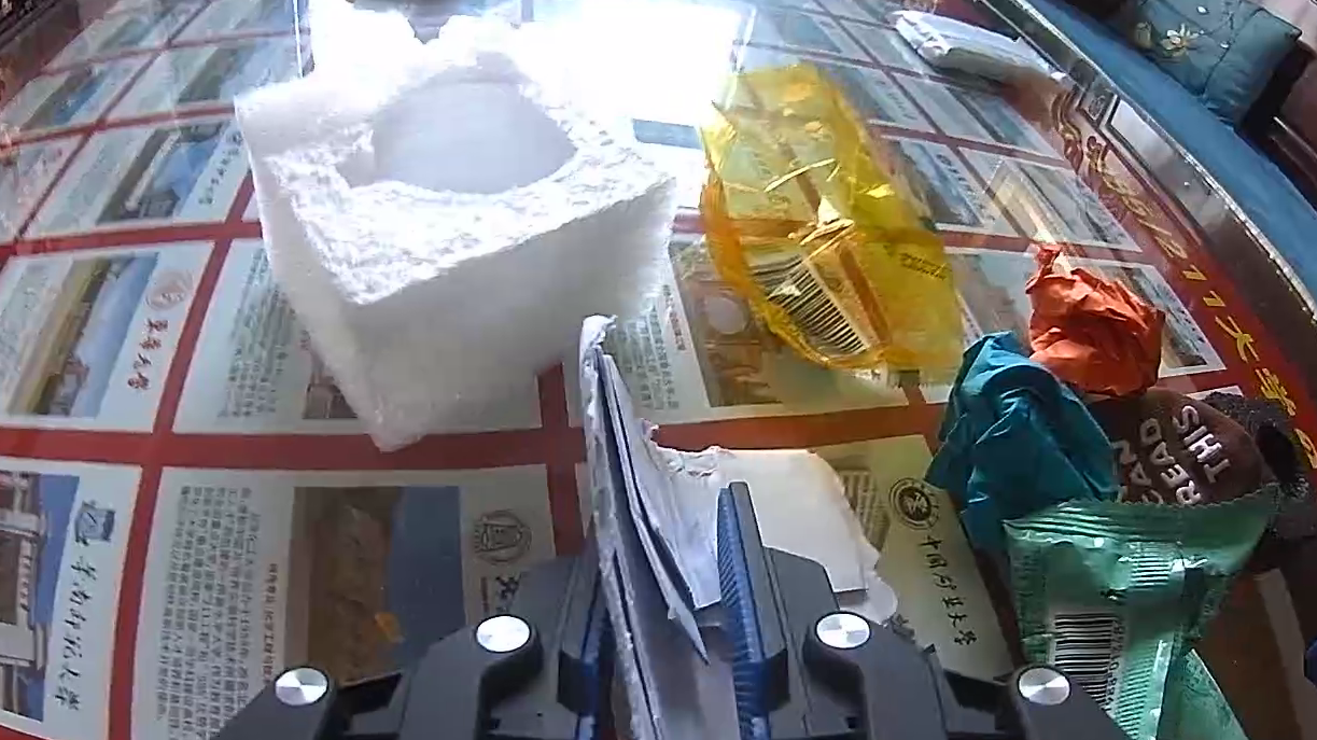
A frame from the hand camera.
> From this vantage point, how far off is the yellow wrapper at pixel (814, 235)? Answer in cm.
~15.4cm
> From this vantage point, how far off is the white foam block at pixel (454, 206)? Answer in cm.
~12.8cm
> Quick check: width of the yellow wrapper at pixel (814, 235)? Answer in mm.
~48mm
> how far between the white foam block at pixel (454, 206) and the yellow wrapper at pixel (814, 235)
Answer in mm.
~82mm
